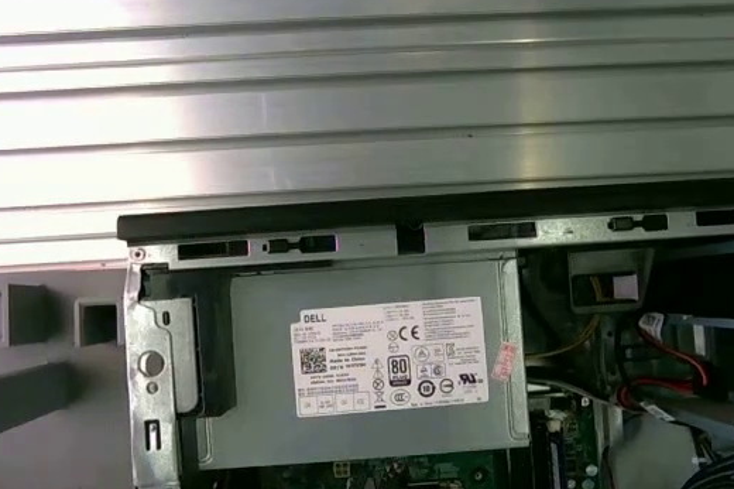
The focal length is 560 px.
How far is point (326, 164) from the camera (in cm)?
38.5
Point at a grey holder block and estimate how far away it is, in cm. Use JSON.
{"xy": [23, 303], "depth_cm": 34.8}
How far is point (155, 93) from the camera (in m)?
0.385
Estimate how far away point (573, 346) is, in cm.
37.4
